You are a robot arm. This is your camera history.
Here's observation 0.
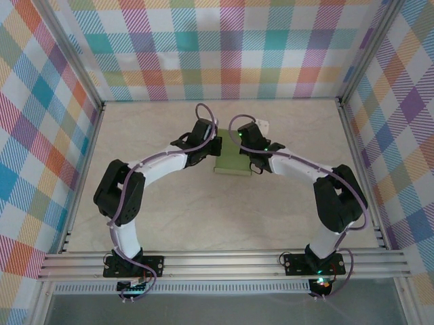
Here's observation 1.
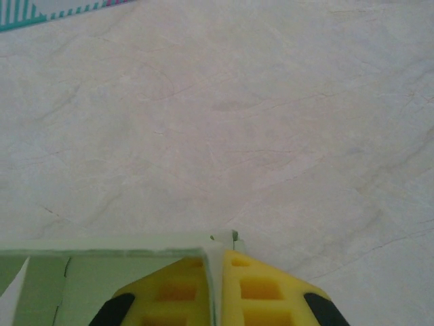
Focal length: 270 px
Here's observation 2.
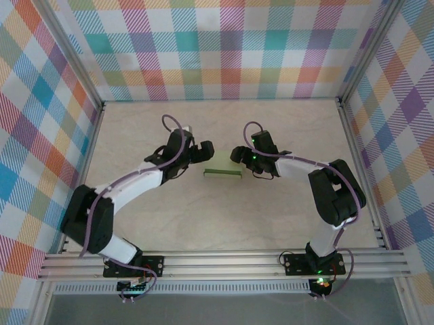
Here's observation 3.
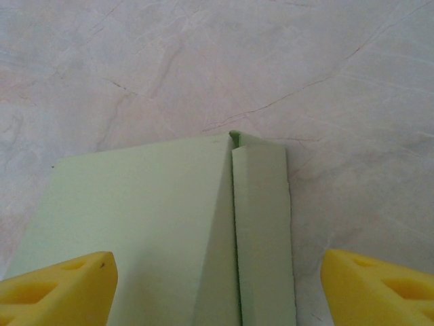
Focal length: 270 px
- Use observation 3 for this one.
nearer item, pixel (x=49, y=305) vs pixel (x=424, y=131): Pixel (x=49, y=305).
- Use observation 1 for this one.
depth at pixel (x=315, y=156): 0.227 metres.
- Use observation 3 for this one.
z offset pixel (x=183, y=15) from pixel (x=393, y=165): 0.061 metres.
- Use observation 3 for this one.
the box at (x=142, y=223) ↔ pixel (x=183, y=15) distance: 0.130 metres.
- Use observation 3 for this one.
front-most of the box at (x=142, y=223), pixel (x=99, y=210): The box at (x=142, y=223).
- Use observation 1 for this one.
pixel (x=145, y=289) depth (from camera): 0.066 metres.
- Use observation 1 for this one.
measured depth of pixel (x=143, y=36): 0.309 metres.
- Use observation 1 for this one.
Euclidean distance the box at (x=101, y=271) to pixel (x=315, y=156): 0.205 metres.
